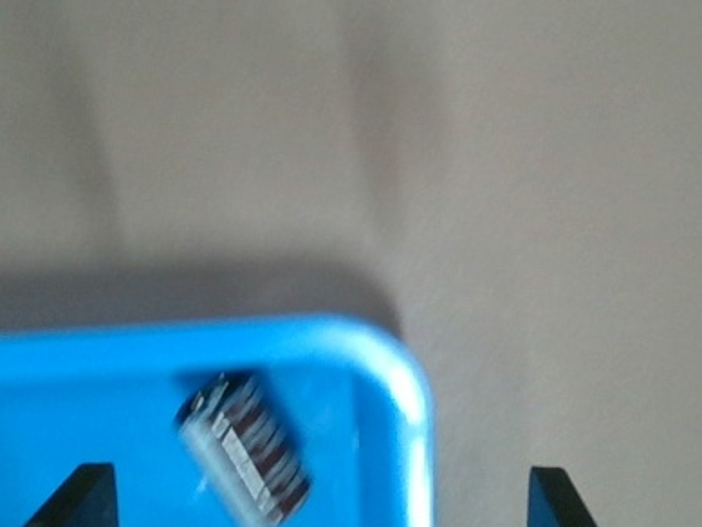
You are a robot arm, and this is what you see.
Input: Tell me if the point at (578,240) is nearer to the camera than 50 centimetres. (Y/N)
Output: Y
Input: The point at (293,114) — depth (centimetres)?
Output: ~23.0 centimetres
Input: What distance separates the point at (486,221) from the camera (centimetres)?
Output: ~24.4 centimetres
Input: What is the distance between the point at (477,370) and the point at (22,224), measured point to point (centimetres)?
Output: ~16.7 centimetres
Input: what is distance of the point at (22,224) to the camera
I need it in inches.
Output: ~9.2 inches
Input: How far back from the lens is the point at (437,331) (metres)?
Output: ~0.254 metres
